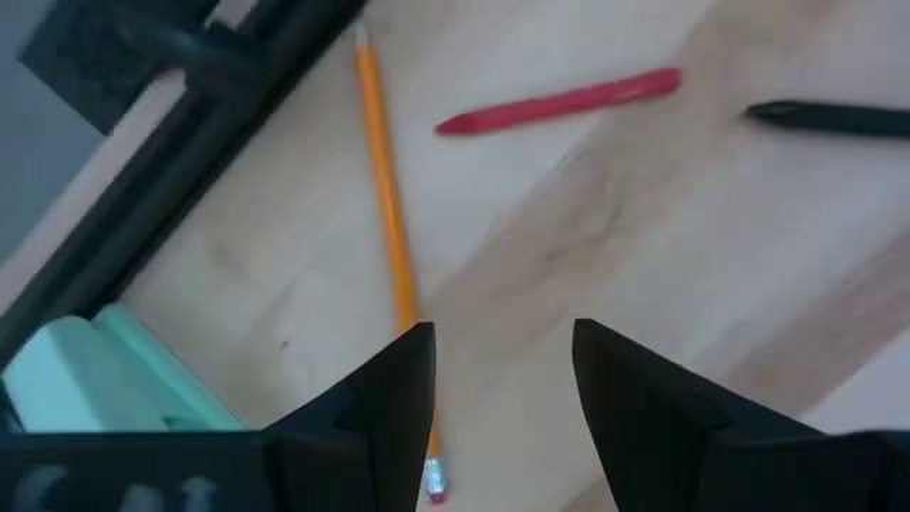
what move, relative to the hand itself, reaches the black pen at x=833, y=117
right: 4.5 in / up: 1.9 in / forward: 2.5 in

Gripper pointing at the orange pencil at x=387, y=214 with under 2 in of offset from its axis? Write 1 for yes and 0 for no.
1

How much lateral travel brings the tool tip in line with the red crayon at x=560, y=104?
right: 1.0 in

whats the distance to the pale green block at x=86, y=377 from the gripper fingers
5.8 in

tcp to the red crayon at x=560, y=104 along the approach axis, how far
3.0 in

Is the orange pencil at x=387, y=214 still farther away than 5.5 in along the line the tool tip is pointing? Write 1 for yes and 0 for no.
0

